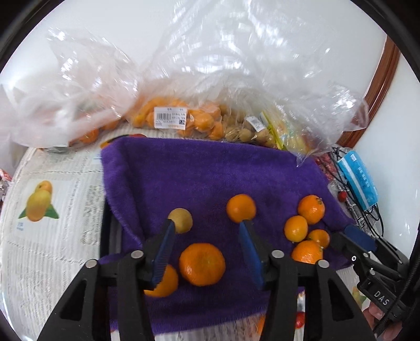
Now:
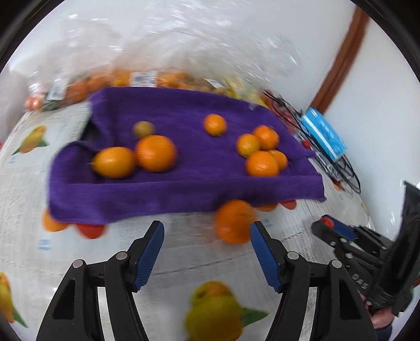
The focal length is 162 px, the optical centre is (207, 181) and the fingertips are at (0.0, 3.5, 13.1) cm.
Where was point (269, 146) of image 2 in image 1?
[315, 220]
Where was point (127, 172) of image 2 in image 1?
[171, 294]
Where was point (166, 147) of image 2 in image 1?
[215, 267]
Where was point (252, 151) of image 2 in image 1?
[301, 239]
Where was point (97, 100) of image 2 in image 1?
[111, 169]
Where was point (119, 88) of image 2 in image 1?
[140, 139]
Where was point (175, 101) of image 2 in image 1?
[211, 157]
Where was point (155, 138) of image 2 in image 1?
[201, 251]
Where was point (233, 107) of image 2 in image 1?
[277, 160]
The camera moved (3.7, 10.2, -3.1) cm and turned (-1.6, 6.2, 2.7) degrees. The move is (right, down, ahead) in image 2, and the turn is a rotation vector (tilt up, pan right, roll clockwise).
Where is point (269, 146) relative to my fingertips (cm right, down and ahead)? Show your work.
Same point in image 1: (315, 220)
Lens distortion: too large to triangulate
Depth ≈ 24.2 cm
Right of the camera ≈ 10.1 cm
Down from the camera ≈ -5.7 cm
From the fingertips = (right, down, depth) − fingertips = (10.1, -5.7, 24.2) − (0.0, 3.5, 13.1) = (10.1, -9.2, 11.1) cm
Between the fingers? no
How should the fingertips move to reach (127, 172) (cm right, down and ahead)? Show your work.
Same point in image 1: (171, 294)
Lens distortion: too large to triangulate
Depth ≈ 14.4 cm
Right of the camera ≈ -7.8 cm
Down from the camera ≈ -0.9 cm
From the fingertips = (right, down, depth) − fingertips = (-7.8, -0.9, 14.4) − (0.0, 3.5, 13.1) = (-7.8, -4.4, 1.3) cm
Between the fingers? no
